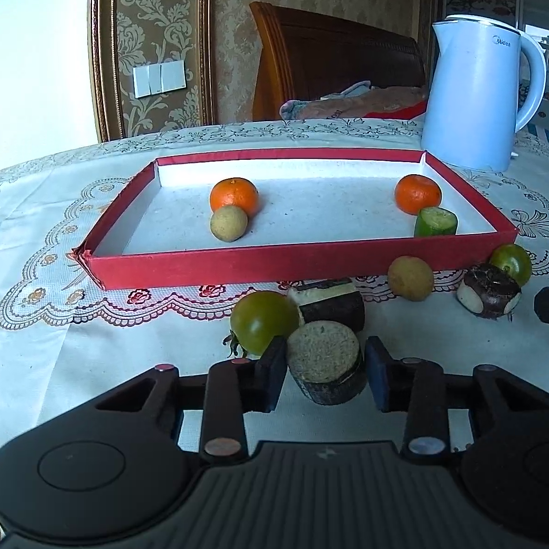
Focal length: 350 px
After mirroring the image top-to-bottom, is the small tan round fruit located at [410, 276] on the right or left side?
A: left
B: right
B: right
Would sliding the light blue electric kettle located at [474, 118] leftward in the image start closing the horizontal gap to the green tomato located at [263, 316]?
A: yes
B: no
A: yes
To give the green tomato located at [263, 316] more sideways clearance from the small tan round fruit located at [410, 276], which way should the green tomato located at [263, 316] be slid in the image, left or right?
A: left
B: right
A: left
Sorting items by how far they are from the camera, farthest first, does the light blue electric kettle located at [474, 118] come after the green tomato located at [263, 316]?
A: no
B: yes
A: no
